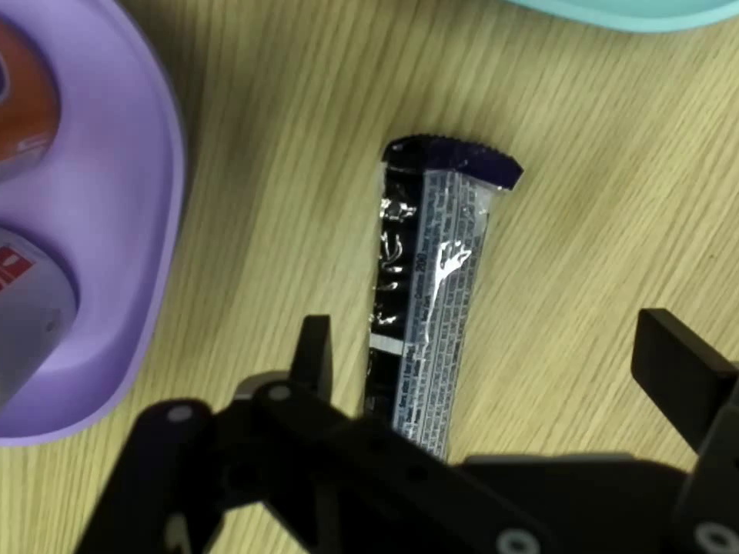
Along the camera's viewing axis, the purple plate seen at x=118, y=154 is 204 mm out.
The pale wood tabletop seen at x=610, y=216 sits 214 mm from the camera.
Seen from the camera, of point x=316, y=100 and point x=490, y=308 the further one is point x=490, y=308.
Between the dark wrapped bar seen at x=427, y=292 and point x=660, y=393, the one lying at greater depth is the dark wrapped bar seen at x=427, y=292.
